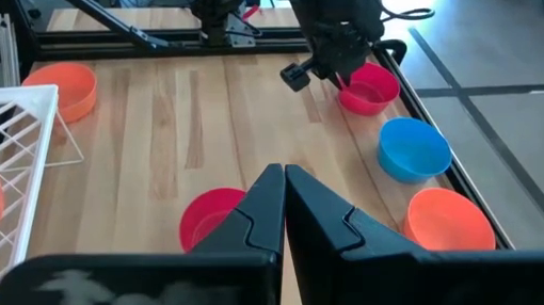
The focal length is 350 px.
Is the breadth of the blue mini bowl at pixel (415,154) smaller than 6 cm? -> No.
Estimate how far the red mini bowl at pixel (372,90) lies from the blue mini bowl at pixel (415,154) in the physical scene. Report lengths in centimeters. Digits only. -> 16.6
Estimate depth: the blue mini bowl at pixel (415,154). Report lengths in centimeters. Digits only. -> 60.6
